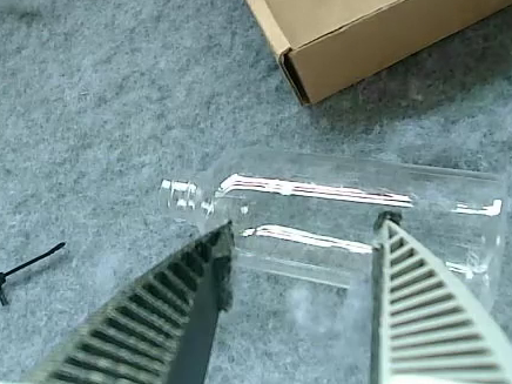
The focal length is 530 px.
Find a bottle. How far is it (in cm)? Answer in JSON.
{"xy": [302, 210], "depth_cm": 19.7}
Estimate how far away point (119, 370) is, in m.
0.089
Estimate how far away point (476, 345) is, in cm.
8.6
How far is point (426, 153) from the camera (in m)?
0.191
